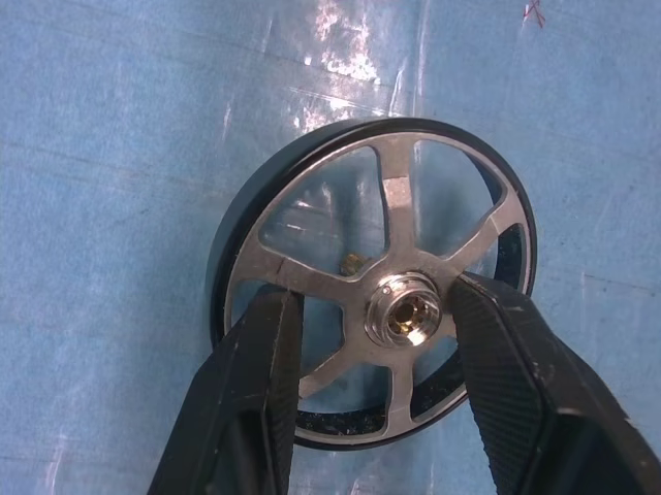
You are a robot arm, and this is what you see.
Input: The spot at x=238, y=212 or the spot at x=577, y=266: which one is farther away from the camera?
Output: The spot at x=577, y=266 is deeper.
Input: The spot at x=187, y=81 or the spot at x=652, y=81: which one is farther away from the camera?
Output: The spot at x=652, y=81 is deeper.
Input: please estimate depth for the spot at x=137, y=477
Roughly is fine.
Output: 12cm, roughly.
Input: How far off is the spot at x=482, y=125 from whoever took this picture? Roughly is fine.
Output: Close to 13cm.
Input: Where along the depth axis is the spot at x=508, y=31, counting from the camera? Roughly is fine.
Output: Looks like 13cm.
